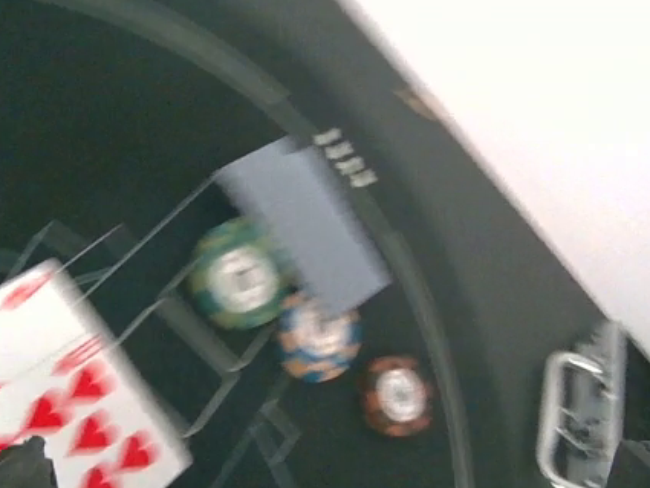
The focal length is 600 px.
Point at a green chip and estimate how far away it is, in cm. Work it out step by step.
Pixel: (236, 277)
Endpoints: (217, 227), (254, 326)
Span in pixels = √((254 - 217)² + (326 - 227)²) = 106 px
True span ≈ 4.5 cm
Distance = focal length × true span / span in pixels = 600 × 4.5 / 106 = 25.5 cm
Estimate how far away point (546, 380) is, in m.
0.410
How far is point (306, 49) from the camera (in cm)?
36.8
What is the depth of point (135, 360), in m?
0.228
